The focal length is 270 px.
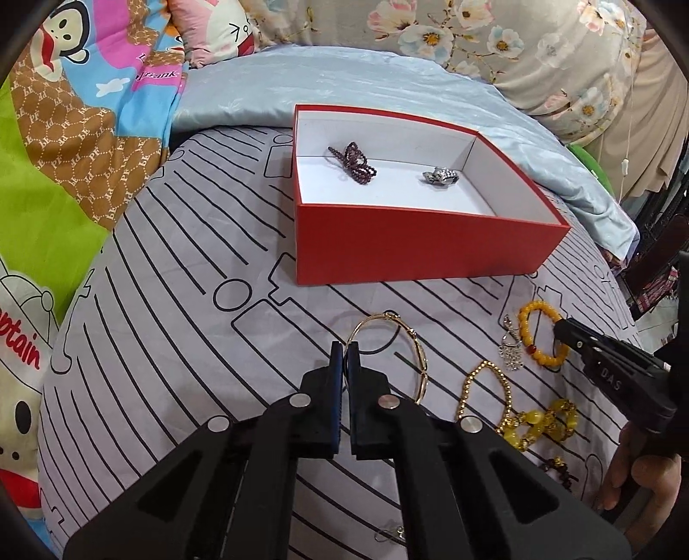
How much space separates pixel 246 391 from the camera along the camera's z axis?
0.128 metres

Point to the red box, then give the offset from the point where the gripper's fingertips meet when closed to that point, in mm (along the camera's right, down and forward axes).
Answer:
(413, 245), offset (41, -55, 24)

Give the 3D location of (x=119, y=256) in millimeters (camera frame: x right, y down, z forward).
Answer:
(-185, -19, 159)

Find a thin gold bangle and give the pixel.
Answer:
[398,344]

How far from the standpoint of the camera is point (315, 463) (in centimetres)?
11.1

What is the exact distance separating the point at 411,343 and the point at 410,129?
23.8 cm

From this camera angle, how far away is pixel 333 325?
0.525ft

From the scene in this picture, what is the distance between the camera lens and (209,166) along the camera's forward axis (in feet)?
0.797

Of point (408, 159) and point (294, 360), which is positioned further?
point (408, 159)

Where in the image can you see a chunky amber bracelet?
(540, 424)

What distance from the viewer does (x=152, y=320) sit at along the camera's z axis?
0.138 meters

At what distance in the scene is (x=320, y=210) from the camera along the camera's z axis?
0.407 feet

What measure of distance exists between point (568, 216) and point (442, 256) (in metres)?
0.364

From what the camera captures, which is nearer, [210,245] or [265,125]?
[210,245]

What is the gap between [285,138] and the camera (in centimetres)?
29.5

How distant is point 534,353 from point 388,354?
123 mm

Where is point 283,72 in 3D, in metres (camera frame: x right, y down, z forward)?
(-0.129, -0.440, 0.425)

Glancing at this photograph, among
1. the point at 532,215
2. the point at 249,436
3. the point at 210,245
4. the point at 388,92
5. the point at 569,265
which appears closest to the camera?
the point at 249,436

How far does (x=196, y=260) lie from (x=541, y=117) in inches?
54.50

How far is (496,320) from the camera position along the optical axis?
0.584 feet
